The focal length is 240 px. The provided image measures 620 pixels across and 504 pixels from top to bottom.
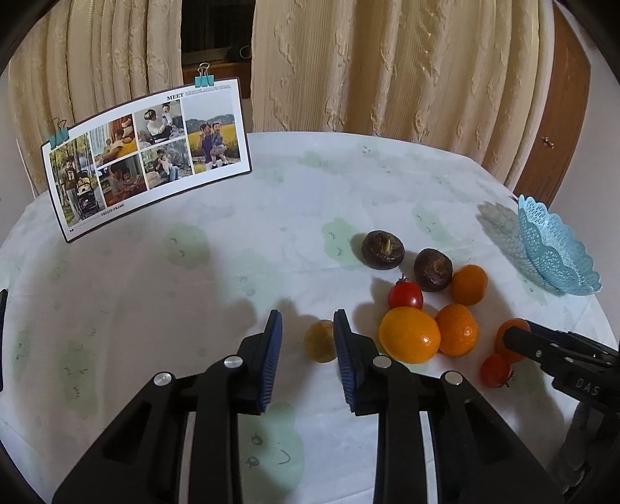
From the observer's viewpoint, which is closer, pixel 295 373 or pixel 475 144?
pixel 295 373

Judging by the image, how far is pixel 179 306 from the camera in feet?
0.55

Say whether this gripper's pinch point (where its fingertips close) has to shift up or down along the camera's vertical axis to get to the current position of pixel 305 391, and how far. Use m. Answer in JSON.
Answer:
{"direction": "down", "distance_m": 0.051}

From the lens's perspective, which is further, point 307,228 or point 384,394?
point 307,228

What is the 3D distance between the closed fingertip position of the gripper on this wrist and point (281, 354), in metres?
0.04

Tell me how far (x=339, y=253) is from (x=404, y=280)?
69mm

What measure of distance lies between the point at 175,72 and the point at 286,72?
0.945 ft

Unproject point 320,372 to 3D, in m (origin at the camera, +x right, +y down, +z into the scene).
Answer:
(0.008, 0.076, 0.142)

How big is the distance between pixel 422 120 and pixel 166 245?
730 mm

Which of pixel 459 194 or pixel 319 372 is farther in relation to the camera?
pixel 459 194

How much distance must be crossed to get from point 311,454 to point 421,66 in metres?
0.83

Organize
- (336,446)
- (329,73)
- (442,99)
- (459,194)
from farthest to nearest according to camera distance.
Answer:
(442,99) → (329,73) → (459,194) → (336,446)

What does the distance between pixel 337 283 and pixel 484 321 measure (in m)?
0.15

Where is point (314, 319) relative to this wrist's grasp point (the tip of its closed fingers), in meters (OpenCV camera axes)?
(0.006, 0.012, 0.040)

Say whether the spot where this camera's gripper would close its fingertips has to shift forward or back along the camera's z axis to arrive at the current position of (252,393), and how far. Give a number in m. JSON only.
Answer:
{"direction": "back", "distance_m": 0.065}

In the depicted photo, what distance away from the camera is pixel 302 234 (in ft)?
0.77

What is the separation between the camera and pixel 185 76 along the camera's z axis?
1.457 ft

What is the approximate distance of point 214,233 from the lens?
0.23 m

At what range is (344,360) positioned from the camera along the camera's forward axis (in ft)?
0.28

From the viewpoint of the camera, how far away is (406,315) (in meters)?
0.14

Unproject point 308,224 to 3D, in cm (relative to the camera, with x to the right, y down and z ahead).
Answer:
(0.1, -3.2, 24.7)

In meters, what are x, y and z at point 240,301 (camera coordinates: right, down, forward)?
(-0.051, 0.035, 0.176)

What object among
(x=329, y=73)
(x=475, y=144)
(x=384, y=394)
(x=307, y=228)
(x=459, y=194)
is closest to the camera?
(x=384, y=394)

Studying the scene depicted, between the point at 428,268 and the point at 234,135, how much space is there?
287 mm

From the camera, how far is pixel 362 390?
6.6 centimetres

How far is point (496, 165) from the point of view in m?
0.73

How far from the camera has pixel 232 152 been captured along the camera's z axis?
0.970ft
